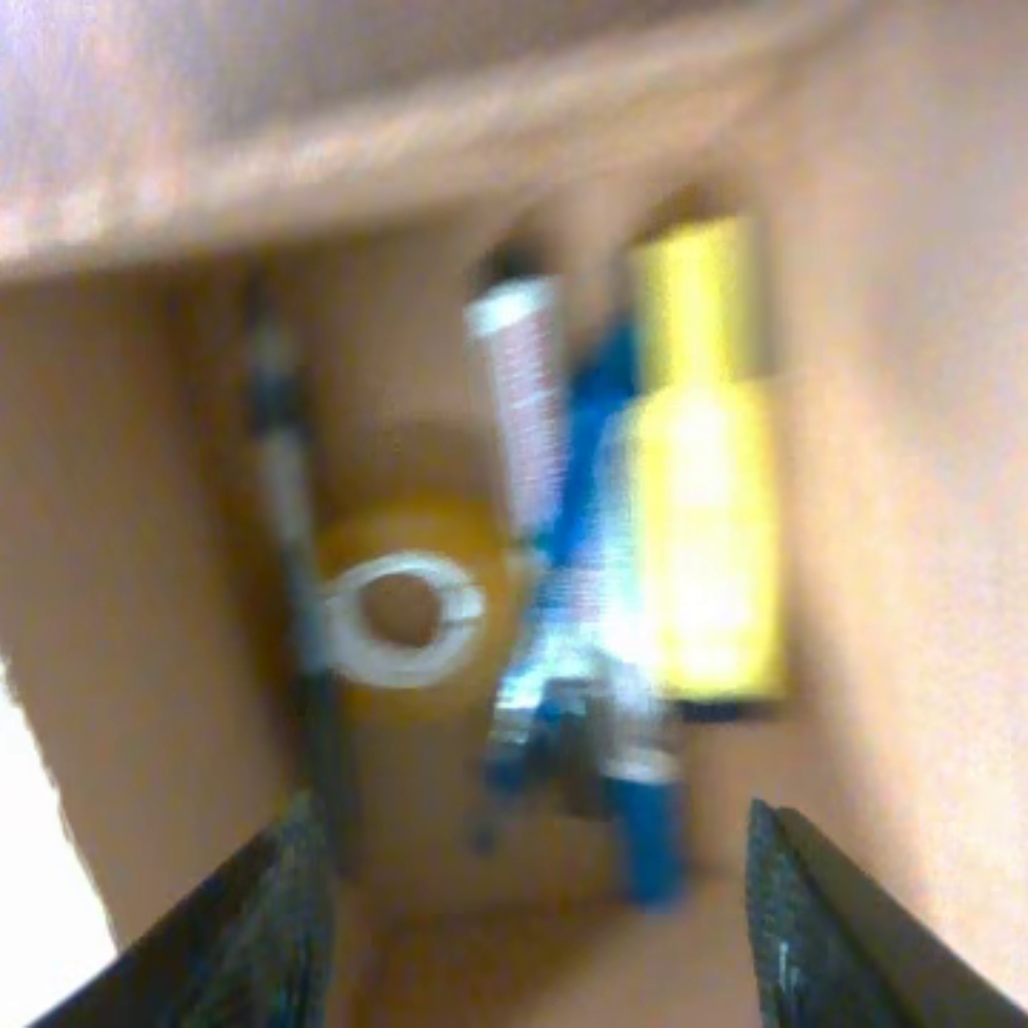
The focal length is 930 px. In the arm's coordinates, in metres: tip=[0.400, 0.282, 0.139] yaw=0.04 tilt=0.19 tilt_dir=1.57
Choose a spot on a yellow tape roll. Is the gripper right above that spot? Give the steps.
Yellow tape roll: pixel (429, 541)
Where the gripper would land: (544, 527)
Gap right in the picture ~ -0.027 m
Gap up in the picture ~ -0.003 m
Picture right, in the arm's axes = (cos(yaw), sin(yaw)) = (cos(0.04), sin(0.04)) = (0.999, 0.040)
Picture up, in the arm's axes = (-sin(yaw), cos(yaw)) = (-0.040, 0.999)
Move = gap right * picture right + gap up * picture up = -0.027 * (0.999, 0.040) + (-0.003) * (-0.040, 0.999) = (-0.027, -0.004) m
Target = tip + move = (0.400, 0.282) + (-0.027, -0.004) = (0.373, 0.278) m
Distance to move = sqrt((-0.027)**2 + (-0.004)**2) = 0.027 m
Lined up (within 0.02 m)? 0.027 >= 0.02, so no
